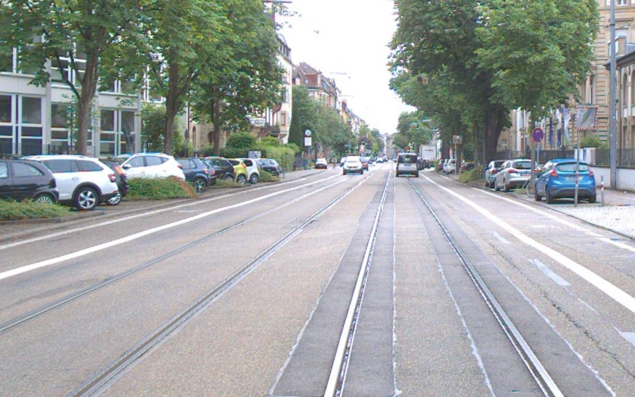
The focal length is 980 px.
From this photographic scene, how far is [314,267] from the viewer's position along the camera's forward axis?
13566 mm

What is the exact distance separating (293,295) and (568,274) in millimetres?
3936

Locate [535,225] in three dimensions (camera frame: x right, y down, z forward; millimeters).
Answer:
(5001, 611, 22341)

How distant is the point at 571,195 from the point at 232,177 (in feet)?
76.1

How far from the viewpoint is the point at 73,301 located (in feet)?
35.9

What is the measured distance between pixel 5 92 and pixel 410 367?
43508 millimetres

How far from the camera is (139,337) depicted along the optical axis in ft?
28.1

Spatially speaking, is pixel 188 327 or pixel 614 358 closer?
pixel 614 358

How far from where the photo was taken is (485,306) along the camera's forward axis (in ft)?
32.7

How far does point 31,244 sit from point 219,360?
11.5 m

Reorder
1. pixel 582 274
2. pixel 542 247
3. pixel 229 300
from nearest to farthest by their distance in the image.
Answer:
pixel 229 300, pixel 582 274, pixel 542 247

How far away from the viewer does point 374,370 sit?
7215 millimetres

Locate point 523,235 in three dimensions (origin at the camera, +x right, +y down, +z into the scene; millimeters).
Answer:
(4104, 702, 19446)

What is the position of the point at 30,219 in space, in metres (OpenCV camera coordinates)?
(-6.31, 0.44, 22.76)

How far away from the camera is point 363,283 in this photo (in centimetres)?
1203

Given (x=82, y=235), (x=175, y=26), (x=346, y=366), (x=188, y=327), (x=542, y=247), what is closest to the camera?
(x=346, y=366)

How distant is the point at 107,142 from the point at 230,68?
13272 mm

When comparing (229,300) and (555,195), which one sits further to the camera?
(555,195)

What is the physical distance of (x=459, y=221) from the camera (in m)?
23.1

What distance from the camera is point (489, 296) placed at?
11.0m

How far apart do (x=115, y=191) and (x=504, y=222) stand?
11939mm

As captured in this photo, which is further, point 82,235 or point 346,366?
point 82,235

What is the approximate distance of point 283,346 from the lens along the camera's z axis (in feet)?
26.2
